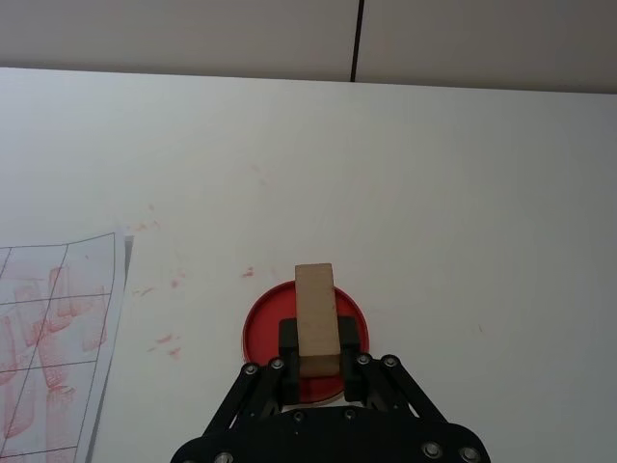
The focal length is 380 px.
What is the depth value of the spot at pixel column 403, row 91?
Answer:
33.2 centimeters
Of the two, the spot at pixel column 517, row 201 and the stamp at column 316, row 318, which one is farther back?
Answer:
the spot at pixel column 517, row 201
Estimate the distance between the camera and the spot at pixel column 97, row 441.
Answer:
18.1 centimeters
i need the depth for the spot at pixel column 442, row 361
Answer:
20.6 centimeters
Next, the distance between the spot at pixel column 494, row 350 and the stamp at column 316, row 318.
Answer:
11.5 centimeters
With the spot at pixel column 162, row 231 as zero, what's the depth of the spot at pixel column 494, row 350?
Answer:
-4.0 centimeters
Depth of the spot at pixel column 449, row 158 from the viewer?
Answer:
29.0 centimeters
